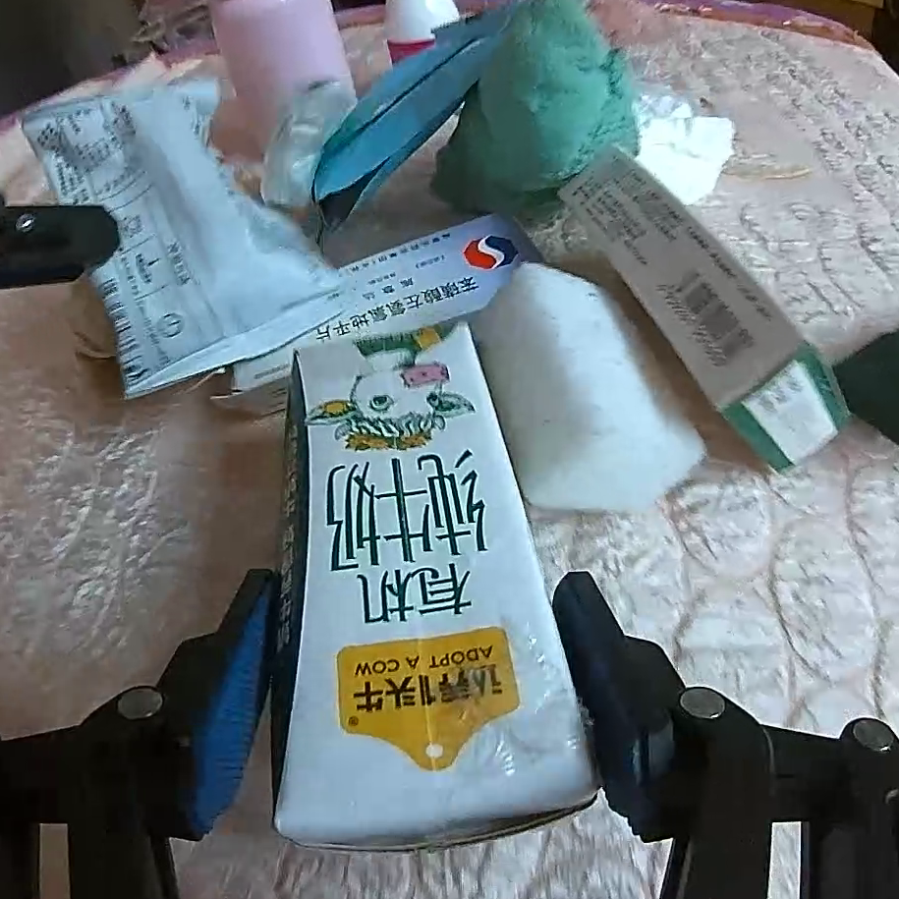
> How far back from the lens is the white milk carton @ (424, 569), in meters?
The white milk carton @ (424, 569) sits 0.103 m from the camera.
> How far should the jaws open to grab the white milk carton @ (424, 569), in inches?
Edge to edge, the white milk carton @ (424, 569) spans 1.8 in.
